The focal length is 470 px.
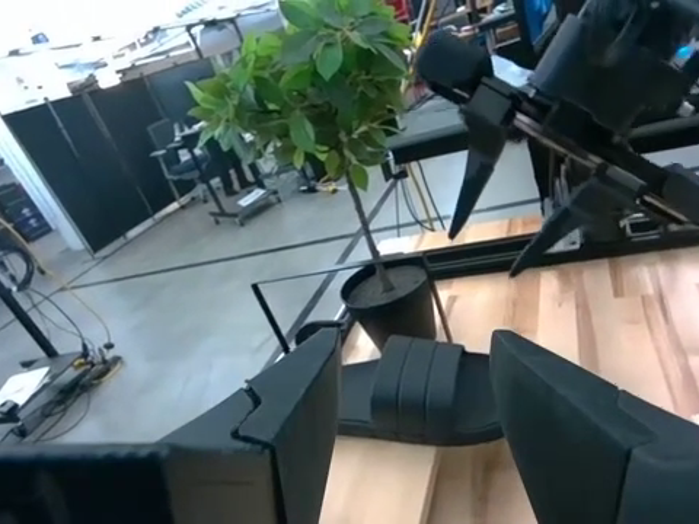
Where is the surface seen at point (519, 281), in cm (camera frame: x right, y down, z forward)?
(24.1, 2.8, 65.6)

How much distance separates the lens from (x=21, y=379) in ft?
9.305

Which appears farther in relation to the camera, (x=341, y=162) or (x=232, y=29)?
(x=232, y=29)

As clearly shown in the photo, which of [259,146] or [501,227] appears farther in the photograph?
[501,227]

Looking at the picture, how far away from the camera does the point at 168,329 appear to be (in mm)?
3099

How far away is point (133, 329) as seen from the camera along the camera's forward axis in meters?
3.294

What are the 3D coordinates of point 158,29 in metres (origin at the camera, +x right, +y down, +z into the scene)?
(-1.848, -2.248, 4.657)

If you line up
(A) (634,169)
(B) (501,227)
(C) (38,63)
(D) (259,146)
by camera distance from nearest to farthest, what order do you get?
(A) (634,169)
(D) (259,146)
(B) (501,227)
(C) (38,63)

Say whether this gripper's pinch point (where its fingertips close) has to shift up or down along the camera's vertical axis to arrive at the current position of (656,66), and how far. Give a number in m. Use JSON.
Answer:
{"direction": "up", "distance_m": 0.099}

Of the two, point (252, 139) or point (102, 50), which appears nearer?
point (252, 139)

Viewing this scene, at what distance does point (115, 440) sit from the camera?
222.8 cm

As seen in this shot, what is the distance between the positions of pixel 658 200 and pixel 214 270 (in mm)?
3726

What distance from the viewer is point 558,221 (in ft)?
0.859

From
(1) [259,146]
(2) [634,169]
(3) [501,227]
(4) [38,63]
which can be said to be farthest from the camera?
(4) [38,63]

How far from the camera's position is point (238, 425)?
0.207ft

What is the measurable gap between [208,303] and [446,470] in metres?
3.003

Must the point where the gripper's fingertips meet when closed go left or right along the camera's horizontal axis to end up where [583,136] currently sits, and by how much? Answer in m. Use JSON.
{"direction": "right", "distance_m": 0.111}

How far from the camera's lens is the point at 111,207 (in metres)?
4.917

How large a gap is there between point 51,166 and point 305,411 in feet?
17.602

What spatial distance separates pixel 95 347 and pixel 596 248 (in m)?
3.142

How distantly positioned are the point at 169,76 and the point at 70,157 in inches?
48.69

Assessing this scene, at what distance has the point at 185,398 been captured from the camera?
232.8 centimetres

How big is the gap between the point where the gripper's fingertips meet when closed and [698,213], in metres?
0.204

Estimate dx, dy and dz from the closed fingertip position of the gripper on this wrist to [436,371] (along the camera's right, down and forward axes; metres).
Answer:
(0.061, 0.077, 0.302)

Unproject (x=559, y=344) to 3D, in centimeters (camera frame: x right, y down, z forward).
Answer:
(23.8, 9.3, 52.0)

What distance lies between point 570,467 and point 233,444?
50mm

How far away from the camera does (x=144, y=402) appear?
243.5cm
